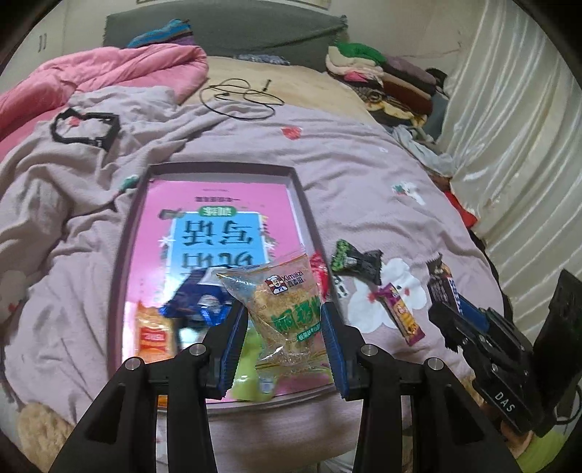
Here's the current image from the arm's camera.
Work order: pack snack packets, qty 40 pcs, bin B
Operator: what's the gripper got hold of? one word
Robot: packet
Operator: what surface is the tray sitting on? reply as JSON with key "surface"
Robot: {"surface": "bed"}
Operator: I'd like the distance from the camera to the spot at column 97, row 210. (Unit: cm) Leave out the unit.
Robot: 22.6
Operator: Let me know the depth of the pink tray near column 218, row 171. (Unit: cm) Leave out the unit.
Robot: 30.9
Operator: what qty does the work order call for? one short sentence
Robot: The work order calls for 40 pcs.
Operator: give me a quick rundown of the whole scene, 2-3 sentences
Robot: A black gripper is holding an orange packet over a dark-rimmed, pinkish-purple tray with several colorful packets in it. A few more packets lie to the right of the tray on a rumpled bed. Folded clothes, a pink blanket and a dark cable are further back.
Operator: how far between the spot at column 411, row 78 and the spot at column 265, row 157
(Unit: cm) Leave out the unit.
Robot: 178.0
